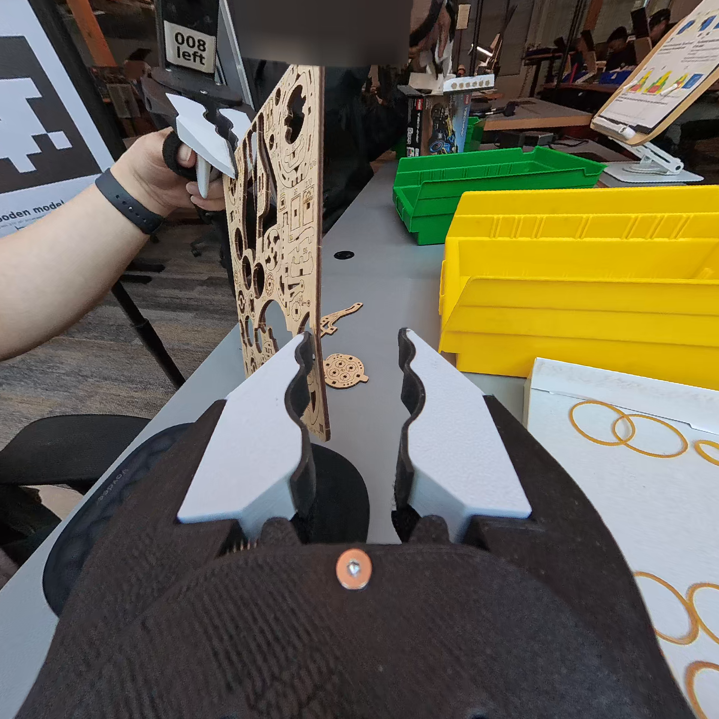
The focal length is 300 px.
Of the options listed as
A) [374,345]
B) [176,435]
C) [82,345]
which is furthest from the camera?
[82,345]

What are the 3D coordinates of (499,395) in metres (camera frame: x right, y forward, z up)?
(0.119, 0.257, -0.031)

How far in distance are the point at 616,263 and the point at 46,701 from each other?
0.494 metres

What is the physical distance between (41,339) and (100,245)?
13.2 centimetres

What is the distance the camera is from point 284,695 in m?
0.038

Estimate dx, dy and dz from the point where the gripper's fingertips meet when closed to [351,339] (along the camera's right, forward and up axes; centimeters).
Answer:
(-0.8, 17.7, 0.9)

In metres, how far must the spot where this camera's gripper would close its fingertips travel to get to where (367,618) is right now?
0.120

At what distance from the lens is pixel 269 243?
0.600 feet

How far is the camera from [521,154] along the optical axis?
2.001 ft

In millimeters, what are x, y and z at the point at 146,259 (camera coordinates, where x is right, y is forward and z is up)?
(-1707, 2423, 802)

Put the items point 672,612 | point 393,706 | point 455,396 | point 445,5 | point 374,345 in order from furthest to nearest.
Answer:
point 445,5
point 374,345
point 672,612
point 455,396
point 393,706

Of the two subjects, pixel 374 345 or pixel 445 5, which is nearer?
pixel 374 345

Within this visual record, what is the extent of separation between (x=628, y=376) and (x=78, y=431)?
59.8 centimetres

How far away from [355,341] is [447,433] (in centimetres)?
25.2

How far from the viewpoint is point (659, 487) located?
0.192 meters

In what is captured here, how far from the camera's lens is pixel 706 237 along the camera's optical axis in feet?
1.065

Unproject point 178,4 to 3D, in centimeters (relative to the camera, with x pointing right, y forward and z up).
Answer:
(-14.2, 23.7, 27.9)

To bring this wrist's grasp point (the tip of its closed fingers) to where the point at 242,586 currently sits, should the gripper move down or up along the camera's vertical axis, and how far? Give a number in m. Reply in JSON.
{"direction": "down", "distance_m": 0.049}

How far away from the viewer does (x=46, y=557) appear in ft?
0.620

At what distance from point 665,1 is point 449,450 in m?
7.951

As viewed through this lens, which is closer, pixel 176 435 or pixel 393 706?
pixel 393 706

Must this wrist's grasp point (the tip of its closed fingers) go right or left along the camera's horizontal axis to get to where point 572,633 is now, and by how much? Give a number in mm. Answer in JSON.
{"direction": "right", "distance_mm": 32}

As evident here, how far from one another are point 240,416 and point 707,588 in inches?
9.58

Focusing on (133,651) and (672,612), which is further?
(672,612)

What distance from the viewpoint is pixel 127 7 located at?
4.067 meters

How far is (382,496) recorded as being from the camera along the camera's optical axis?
0.202m

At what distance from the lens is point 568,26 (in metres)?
4.324
